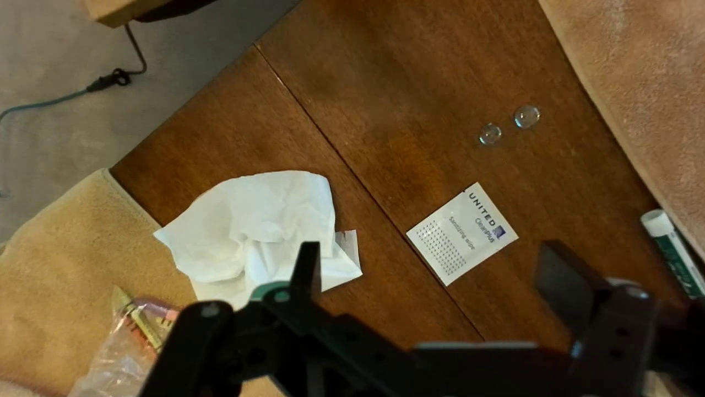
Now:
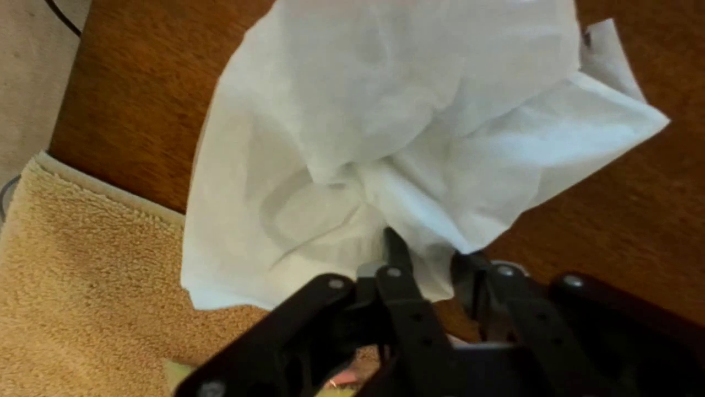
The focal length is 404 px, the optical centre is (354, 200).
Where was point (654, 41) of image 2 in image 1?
[367, 232]
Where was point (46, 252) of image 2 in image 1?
[85, 213]
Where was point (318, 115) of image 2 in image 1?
[229, 210]
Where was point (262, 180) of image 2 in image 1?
[198, 224]
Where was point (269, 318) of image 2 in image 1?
on the gripper
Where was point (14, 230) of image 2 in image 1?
[75, 198]
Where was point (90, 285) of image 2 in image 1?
[98, 237]
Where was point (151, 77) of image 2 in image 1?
[171, 162]
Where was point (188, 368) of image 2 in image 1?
[126, 295]
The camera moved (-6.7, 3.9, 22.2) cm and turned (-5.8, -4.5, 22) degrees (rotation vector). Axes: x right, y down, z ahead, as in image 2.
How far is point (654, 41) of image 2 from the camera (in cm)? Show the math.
In image 1: (367, 232)
Lens distortion: small
Without the rotation = (367, 232) rotated by (5.8, 4.5, -22) degrees = (401, 179)
Parallax in x = 401 − 654 = -253 px
Pixels from centre = 401 − 354 = 47 px
Depth = (focal length × move right − pixels from centre × move ahead) / parallax = (404 × (-6.7) − 47 × 22.2) / (-253) = (-2706.8 − 1043.4) / (-253) = -3750.2 / (-253) = 14.8 cm
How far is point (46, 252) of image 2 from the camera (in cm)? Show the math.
In image 1: (85, 213)
Lens distortion: small
Without the rotation = (85, 213) rotated by (5.8, 4.5, -22) degrees = (146, 262)
Parallax in x = 146 − 46 = 100 px
Pixels from centre = 146 − 354 = -208 px
Depth = (focal length × move right − pixels from centre × move ahead) / parallax = (404 × (-6.7) − (-208) × 22.2) / 100 = (-2706.8 − (-4617.6)) / 100 = 1910.8 / 100 = 19.1 cm
